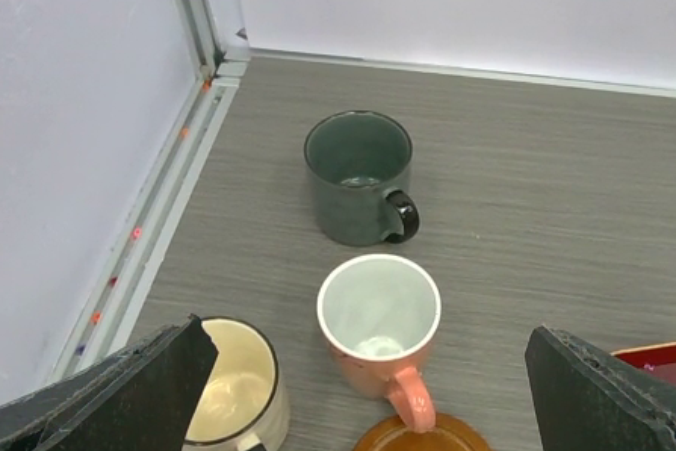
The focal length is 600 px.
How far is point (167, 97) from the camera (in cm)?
65.6
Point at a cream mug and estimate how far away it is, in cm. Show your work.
Position in the image: (380, 304)
Endpoints: (374, 397), (382, 255)
Size in pixels = √((382 - 374)² + (397 - 255)²) = 142 px
Actual size ≈ 10.4 cm
Depth = focal length · actual size / size in pixels = 600 · 10.4 / 142 = 43.9 cm
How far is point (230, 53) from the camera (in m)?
0.724
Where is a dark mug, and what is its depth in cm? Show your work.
Position in the image: (356, 150)
Endpoints: (354, 110), (366, 245)
Size in pixels = √((366 - 354)² + (245 - 110)²) = 136 px
Actual size ≈ 11.7 cm
Depth = focal length · actual size / size in pixels = 600 · 11.7 / 136 = 51.6 cm
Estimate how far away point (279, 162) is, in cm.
60.0
